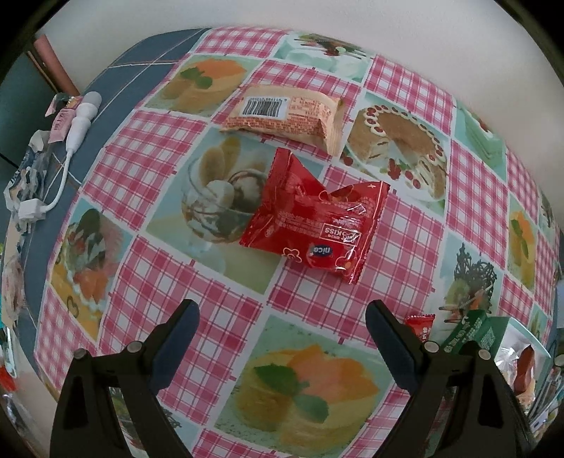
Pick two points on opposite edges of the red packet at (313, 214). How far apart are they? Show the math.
Physical size ≈ 7.7 cm
Edge pixels: (262, 196), (373, 235)
Apparent size = √((373 - 262)² + (235 - 196)²) = 118 px
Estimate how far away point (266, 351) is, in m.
0.137
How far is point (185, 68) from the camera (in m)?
0.204
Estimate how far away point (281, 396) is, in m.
0.129
